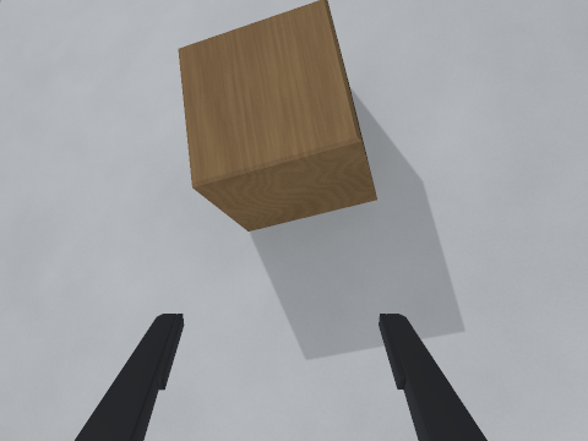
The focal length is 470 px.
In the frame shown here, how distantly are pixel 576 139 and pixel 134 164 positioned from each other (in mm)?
188

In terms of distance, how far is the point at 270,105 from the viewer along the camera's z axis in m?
0.150

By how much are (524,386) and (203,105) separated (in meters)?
0.141

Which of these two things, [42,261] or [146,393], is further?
[42,261]

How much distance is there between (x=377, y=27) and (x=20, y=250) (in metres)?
0.200

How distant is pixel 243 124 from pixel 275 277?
0.068 m

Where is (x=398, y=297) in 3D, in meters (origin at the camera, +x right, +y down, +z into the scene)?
(0.039, 0.028, 0.176)

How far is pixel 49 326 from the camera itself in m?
0.211

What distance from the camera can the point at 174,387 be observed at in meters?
0.188

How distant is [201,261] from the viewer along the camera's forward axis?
201 millimetres

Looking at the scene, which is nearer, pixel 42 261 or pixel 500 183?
pixel 500 183

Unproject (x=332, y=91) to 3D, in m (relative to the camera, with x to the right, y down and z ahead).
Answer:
(0.012, -0.040, 0.145)

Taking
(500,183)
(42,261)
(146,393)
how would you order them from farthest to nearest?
(42,261), (500,183), (146,393)

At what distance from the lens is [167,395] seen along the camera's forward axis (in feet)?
0.616

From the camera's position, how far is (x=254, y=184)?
155 millimetres

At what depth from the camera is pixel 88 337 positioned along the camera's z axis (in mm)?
204

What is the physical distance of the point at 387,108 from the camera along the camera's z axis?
0.200m

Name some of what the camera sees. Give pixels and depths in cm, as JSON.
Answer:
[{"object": "block", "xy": [275, 120], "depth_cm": 14.8}]
